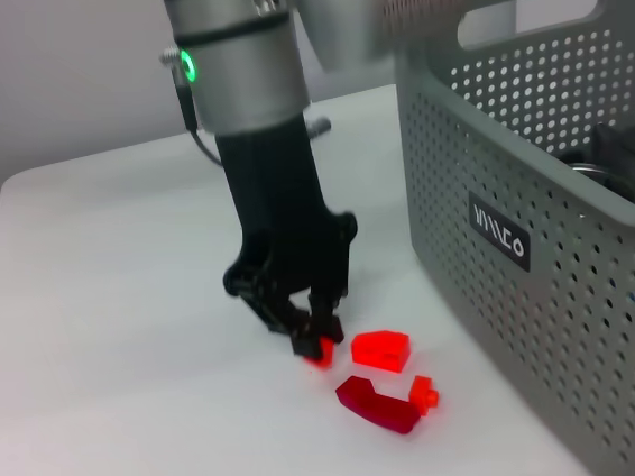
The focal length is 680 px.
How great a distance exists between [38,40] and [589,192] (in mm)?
627

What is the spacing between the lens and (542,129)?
0.536 m

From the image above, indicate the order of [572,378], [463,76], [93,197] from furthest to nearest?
[93,197]
[463,76]
[572,378]

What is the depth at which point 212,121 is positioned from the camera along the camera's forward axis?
1.134ft

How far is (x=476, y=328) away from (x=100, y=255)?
32.8 centimetres

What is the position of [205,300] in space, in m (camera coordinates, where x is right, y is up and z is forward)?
(-0.082, -0.046, 0.498)

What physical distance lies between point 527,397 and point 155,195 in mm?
407

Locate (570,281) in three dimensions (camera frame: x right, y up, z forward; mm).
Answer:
(106, -18, 285)

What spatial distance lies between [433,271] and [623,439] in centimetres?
17.6

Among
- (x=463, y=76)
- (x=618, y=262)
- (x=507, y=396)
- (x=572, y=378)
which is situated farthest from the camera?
(x=463, y=76)

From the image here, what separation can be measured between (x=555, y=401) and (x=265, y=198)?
17.9cm

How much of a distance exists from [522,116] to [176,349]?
31.1 centimetres

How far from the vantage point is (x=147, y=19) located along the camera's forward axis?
721 millimetres

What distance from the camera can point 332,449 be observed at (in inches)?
14.54

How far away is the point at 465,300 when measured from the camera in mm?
397

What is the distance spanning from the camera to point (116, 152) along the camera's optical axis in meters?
0.743

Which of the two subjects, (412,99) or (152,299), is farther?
(152,299)

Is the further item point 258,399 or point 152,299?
point 152,299

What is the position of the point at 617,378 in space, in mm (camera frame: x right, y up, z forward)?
(123, -58, 280)

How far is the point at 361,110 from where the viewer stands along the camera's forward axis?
74.5 cm

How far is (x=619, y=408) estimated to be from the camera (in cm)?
28.3

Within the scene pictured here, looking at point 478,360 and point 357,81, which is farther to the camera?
point 357,81

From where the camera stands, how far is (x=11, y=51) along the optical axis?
707mm
